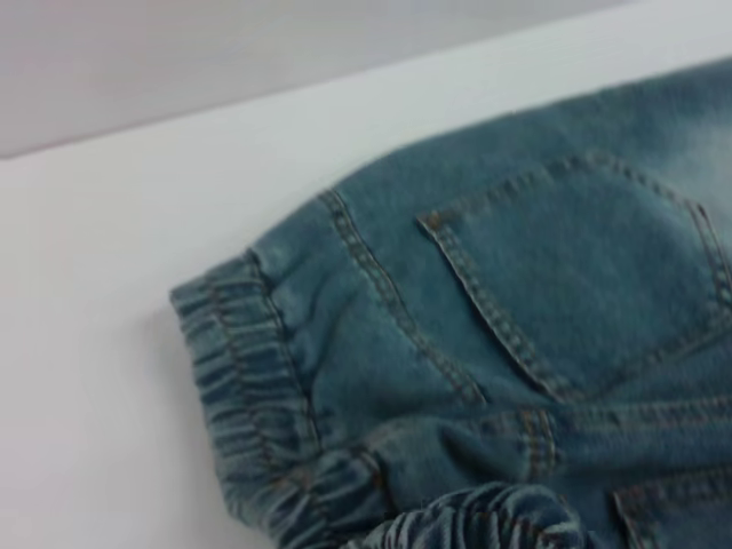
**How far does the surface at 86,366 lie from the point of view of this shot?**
roughly 0.305 meters

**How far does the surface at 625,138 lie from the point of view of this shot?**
roughly 0.379 meters

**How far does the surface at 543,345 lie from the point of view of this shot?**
roughly 0.309 meters

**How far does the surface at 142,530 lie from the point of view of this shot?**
roughly 0.269 meters

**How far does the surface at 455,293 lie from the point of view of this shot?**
roughly 0.321 meters

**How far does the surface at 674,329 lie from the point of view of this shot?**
roughly 0.314 meters

